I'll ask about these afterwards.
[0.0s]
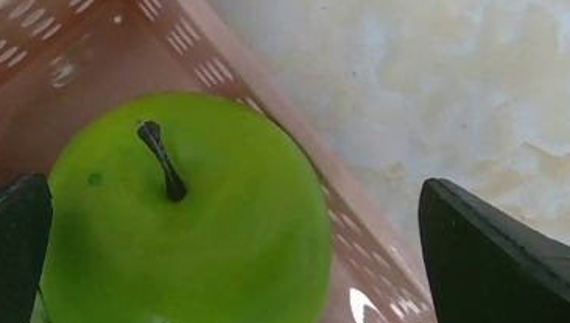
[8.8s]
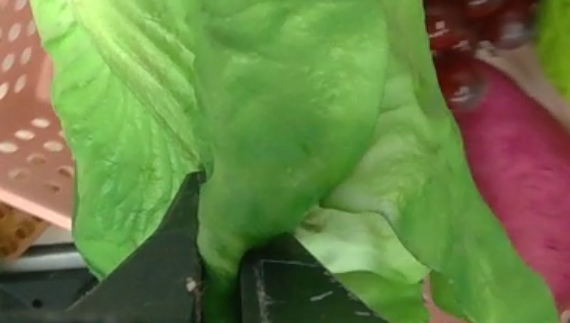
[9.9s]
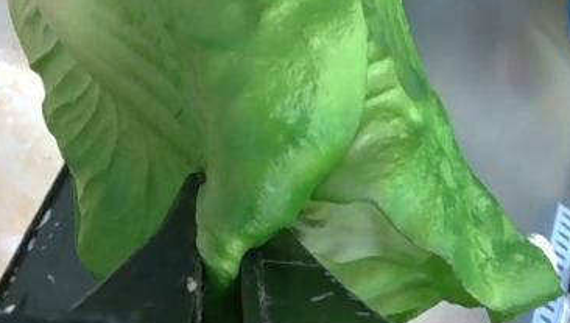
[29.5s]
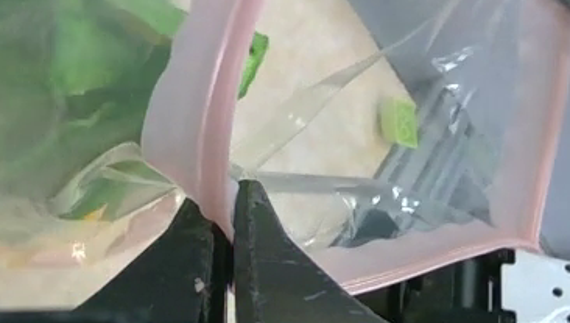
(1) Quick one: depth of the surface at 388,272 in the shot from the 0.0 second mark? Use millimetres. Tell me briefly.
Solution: 215 millimetres from the camera.
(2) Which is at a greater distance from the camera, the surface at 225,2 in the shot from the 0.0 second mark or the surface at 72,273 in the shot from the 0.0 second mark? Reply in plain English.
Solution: Farther: the surface at 225,2 in the shot from the 0.0 second mark
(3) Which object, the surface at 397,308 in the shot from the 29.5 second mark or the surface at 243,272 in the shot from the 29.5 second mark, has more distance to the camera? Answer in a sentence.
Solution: The surface at 397,308 in the shot from the 29.5 second mark is more distant.
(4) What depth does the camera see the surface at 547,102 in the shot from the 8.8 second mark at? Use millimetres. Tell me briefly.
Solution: Depth: 296 millimetres.
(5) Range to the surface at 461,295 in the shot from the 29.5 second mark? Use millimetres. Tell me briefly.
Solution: Depth: 491 millimetres.
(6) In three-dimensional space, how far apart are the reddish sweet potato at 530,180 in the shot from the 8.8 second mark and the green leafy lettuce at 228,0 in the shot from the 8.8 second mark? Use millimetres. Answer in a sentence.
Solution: That's roughly 196 millimetres.
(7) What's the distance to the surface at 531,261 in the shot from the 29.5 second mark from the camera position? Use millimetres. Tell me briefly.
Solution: Depth: 500 millimetres.
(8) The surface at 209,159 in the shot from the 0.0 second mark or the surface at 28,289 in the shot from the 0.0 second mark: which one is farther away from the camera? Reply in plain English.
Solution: The surface at 209,159 in the shot from the 0.0 second mark, by depth.
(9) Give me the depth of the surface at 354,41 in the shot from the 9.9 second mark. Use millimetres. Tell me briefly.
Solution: About 106 millimetres from the camera.
